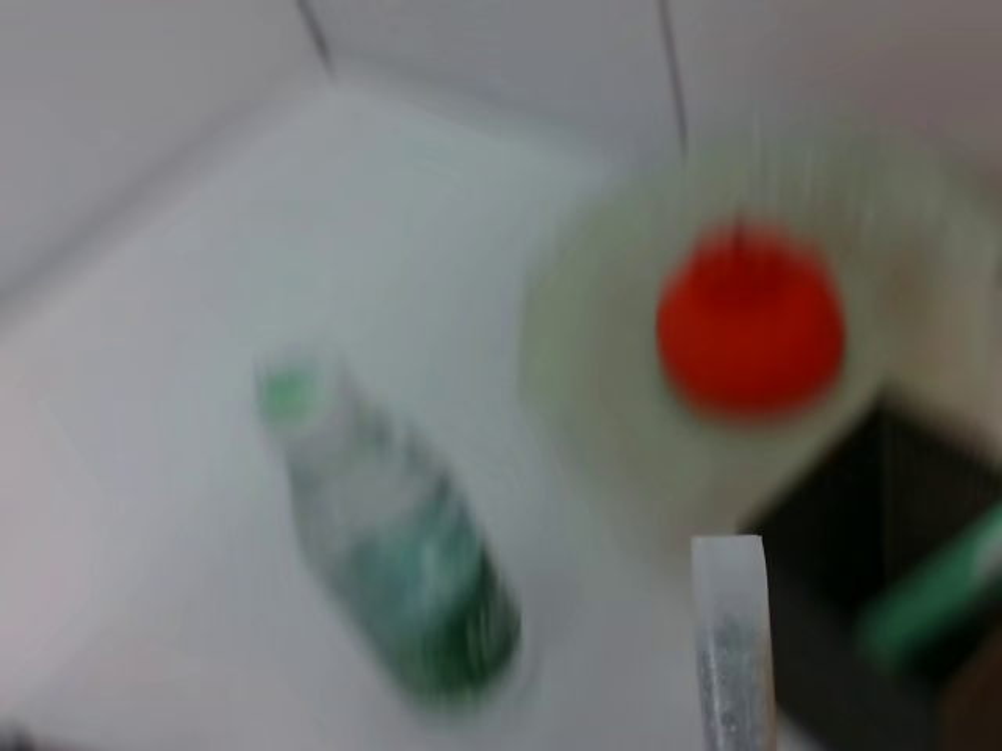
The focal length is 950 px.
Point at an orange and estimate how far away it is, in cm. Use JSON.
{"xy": [753, 321], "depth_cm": 42.9}
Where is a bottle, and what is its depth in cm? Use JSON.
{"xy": [401, 549], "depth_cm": 32.6}
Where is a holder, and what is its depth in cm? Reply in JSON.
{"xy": [877, 549], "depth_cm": 35.2}
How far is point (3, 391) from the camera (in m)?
0.71
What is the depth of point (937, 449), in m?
0.30
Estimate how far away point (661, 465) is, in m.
0.47
